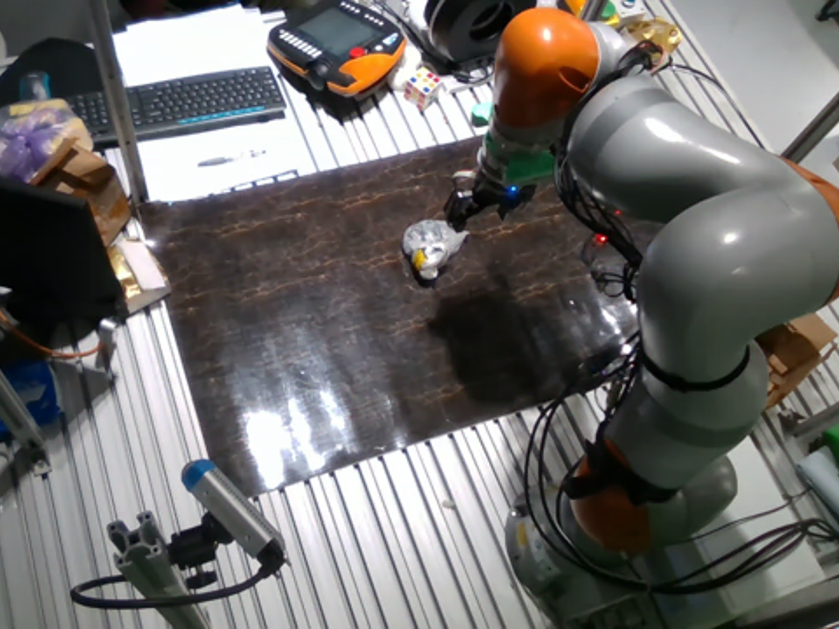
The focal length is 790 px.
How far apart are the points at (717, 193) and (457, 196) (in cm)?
48.8
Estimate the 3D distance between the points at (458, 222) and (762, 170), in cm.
57.8
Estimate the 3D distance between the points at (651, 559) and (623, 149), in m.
0.51
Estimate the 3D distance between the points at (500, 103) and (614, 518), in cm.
54.3
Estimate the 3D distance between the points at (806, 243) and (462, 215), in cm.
63.0
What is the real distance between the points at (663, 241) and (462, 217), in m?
0.56
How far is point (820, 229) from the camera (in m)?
0.70
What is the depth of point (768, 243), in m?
0.70
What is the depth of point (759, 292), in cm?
69.9
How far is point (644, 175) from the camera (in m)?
0.83
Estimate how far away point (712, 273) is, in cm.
69.8
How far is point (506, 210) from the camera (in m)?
1.34
